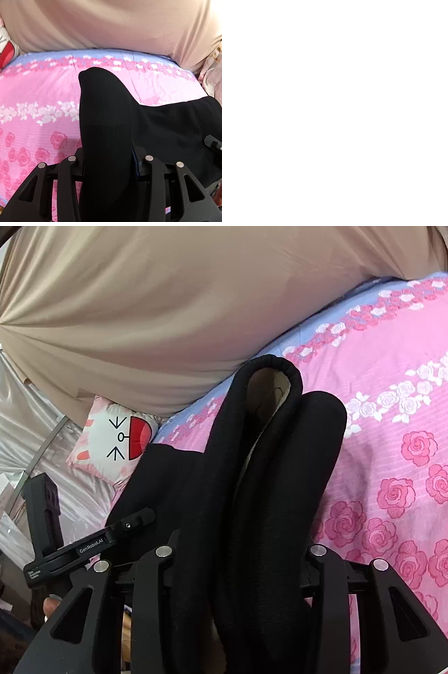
| farther from camera (point <98, 518> vs the pants near <272, 449>) | Point <98, 518>. |
| point <388, 568> camera range | 6 centimeters. |
| camera-to-point <277, 316> distance | 43 centimeters. |
| deeper of point <130, 580> and point <300, 304> | Point <300, 304>. |
